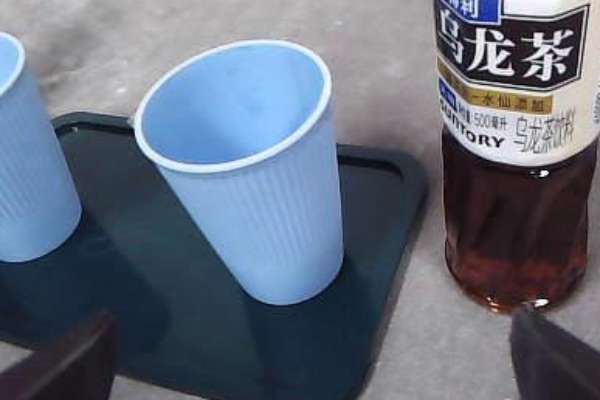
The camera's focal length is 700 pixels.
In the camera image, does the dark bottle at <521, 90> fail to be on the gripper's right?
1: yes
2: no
2
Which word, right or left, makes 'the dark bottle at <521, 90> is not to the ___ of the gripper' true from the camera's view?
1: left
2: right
1
